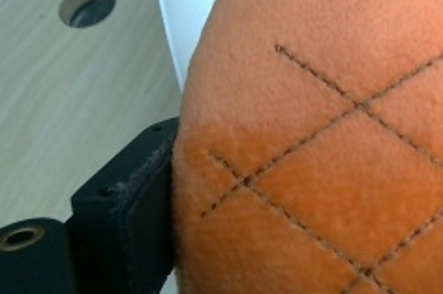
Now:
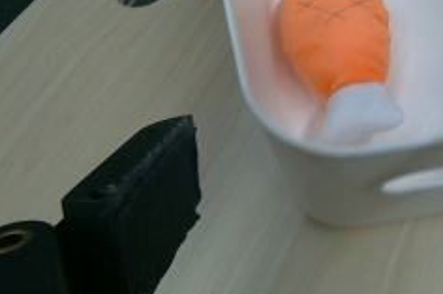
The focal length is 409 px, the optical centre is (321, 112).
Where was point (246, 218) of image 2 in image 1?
hidden
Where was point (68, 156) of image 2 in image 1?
[22, 190]
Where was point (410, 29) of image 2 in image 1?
hidden
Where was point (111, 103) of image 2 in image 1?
[64, 131]
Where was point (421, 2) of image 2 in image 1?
hidden
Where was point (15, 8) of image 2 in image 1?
out of view
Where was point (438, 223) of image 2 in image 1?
hidden
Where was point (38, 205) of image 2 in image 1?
out of view
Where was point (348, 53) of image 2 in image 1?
hidden
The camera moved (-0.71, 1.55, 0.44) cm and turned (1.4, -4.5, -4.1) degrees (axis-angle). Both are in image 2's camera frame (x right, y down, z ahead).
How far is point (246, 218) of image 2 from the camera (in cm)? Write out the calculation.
Match in image 1: hidden, so can't triangulate
Depth ≈ 27.0 cm
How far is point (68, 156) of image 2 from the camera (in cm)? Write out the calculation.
Match in image 1: (22, 190)
Lens distortion: small
Corrected for the turn = (22, 190) rotated by (-1.4, 4.5, 4.1) degrees = (63, 177)
Disparity in y = 177 − 156 = 21 px
Pixels from centre = 177 − 112 = 65 px
Depth = (focal length × move down − pixels from centre × move ahead) / disparity = (409 × 1.55 − 65 × 0.44) / 21 = (633.95 − 28.6) / 21 = 605.35 / 21 = 28.8 cm
